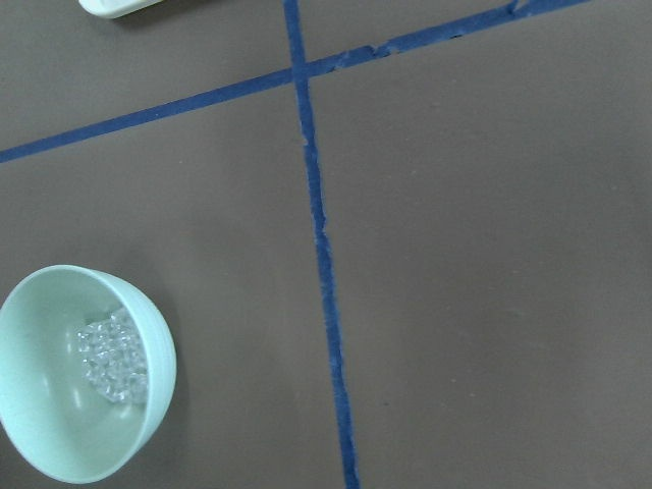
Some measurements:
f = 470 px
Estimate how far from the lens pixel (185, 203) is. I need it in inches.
13.2 in
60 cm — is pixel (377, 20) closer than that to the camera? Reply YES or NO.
YES
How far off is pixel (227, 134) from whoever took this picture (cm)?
32.4 cm
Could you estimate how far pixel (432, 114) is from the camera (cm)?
27.7 cm
